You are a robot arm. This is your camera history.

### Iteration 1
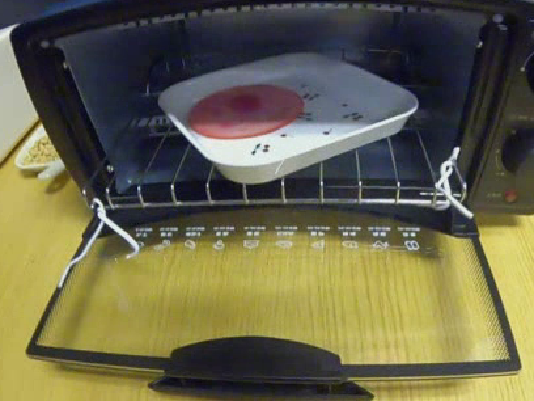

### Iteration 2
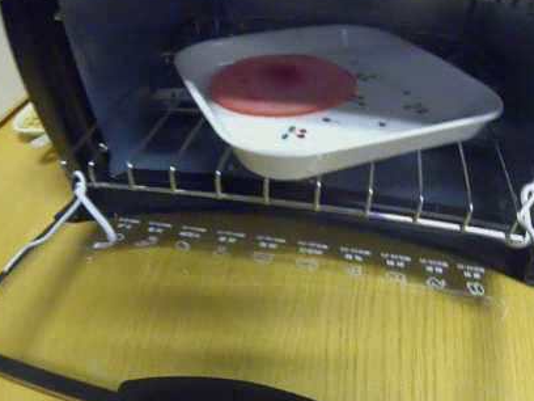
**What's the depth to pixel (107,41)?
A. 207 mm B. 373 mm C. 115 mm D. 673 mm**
A. 207 mm

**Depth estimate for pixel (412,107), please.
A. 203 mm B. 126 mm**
A. 203 mm

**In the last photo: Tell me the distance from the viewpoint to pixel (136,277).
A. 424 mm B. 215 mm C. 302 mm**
B. 215 mm

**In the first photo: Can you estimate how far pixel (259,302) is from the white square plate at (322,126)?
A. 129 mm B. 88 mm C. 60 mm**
A. 129 mm

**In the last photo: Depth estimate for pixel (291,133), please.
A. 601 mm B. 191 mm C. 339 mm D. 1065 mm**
B. 191 mm

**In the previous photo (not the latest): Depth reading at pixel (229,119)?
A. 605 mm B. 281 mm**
B. 281 mm

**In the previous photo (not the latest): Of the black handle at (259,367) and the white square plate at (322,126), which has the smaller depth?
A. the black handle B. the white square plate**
A. the black handle

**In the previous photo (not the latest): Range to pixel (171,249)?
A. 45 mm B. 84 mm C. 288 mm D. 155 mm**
C. 288 mm

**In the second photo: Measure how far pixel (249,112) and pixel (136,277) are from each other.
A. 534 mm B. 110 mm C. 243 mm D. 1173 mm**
B. 110 mm

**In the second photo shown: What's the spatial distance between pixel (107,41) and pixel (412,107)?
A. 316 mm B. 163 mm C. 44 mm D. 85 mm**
B. 163 mm

